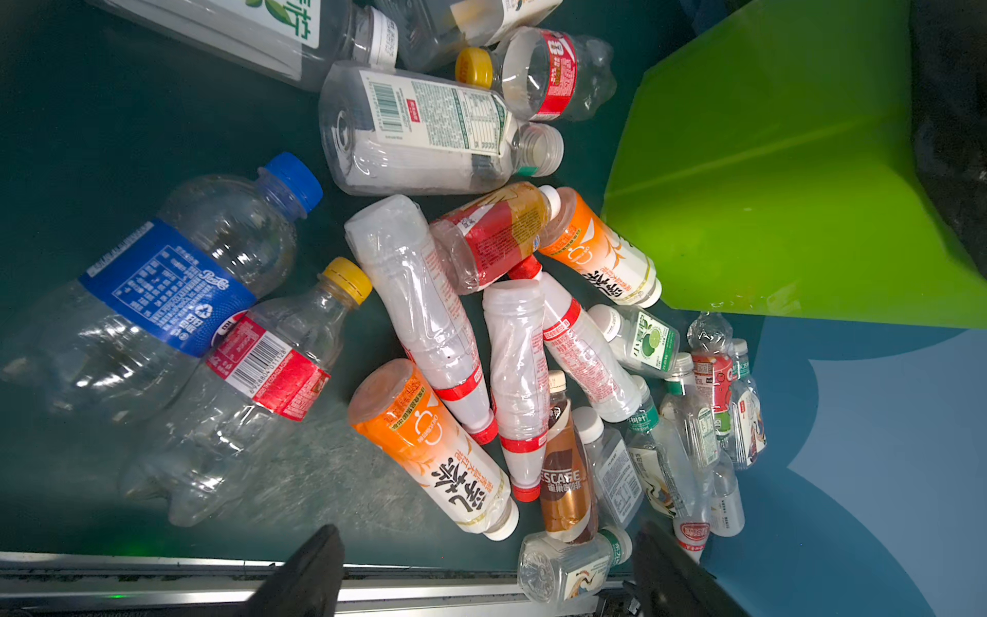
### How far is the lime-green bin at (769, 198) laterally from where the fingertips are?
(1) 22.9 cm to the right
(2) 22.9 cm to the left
1

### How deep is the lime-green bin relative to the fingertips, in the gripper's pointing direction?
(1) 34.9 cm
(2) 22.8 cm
2

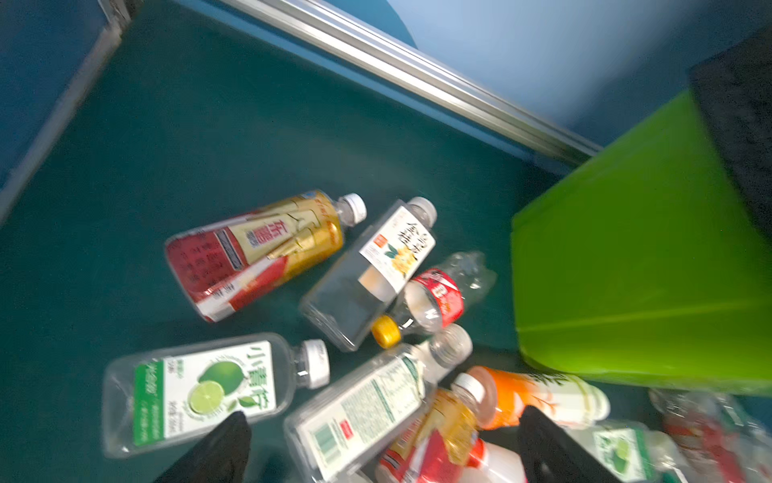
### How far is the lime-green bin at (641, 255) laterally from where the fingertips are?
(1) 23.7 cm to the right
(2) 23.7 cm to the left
1

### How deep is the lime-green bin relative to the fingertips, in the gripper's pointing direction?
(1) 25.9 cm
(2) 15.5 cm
2

